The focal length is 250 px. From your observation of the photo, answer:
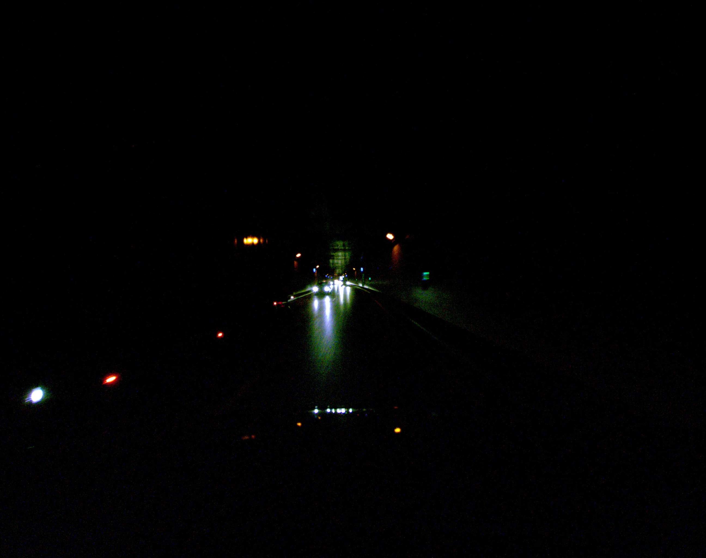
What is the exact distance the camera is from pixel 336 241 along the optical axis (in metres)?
19.2

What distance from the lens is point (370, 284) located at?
116 feet

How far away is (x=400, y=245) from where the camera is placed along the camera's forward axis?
14657 mm

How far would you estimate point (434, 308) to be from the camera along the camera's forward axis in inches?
341

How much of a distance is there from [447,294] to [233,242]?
5.80 metres

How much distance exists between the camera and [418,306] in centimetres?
1072

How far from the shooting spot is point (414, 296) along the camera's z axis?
38.0 feet

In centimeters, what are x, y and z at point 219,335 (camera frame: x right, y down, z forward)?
(-220, 87, 403)

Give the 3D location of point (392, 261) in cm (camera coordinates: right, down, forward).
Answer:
(274, -144, 1757)

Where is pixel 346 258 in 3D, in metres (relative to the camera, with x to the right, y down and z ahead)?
(-1.21, -3.32, 35.58)

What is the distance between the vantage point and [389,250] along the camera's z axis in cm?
1891

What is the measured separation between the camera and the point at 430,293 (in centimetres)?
905

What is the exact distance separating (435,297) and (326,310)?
6811 millimetres

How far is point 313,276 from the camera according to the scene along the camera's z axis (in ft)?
140
